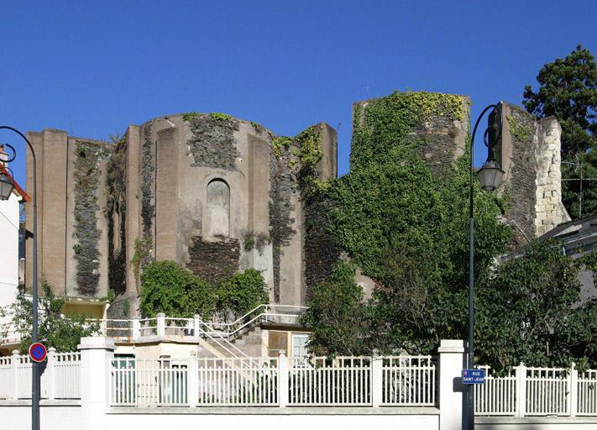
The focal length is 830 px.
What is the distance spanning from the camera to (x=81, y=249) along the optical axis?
125 ft

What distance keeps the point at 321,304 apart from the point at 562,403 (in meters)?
5.68

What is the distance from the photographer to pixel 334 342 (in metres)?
19.0

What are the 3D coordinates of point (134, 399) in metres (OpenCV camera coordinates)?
(-3.43, 3.86, 17.48)

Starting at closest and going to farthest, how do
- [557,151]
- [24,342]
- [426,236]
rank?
[24,342], [426,236], [557,151]

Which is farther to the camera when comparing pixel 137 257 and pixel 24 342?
pixel 137 257

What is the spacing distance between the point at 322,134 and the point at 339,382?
19763 millimetres

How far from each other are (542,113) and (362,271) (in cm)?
2059

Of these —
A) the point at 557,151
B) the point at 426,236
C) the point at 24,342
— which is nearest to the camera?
the point at 24,342

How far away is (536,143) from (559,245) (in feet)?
56.0

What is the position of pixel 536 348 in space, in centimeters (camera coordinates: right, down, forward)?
(516, 291, 1812)

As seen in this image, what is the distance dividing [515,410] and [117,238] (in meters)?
23.5

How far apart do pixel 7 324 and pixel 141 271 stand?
22.3ft

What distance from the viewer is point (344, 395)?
55.4ft

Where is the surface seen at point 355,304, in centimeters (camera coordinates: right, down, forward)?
(135, 212, 1973)

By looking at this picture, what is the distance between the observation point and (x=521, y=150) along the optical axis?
34344mm

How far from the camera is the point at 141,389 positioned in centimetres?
1736

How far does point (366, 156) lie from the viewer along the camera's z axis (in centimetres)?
3247

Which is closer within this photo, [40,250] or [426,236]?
[426,236]

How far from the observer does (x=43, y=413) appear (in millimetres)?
18062

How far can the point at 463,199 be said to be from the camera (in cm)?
3138

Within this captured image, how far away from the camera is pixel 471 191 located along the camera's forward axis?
16125mm

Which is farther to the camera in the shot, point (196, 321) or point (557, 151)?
point (557, 151)
